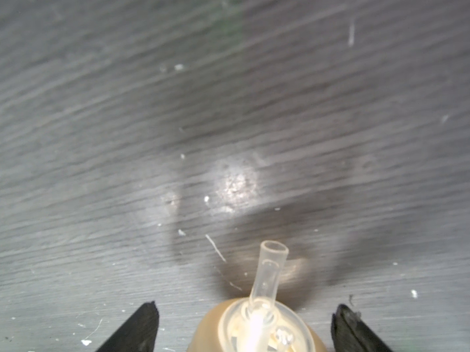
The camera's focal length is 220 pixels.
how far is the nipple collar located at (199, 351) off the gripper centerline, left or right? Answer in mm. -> left: 20 millimetres
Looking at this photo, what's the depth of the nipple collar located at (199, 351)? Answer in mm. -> 84 millimetres
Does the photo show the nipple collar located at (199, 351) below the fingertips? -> yes
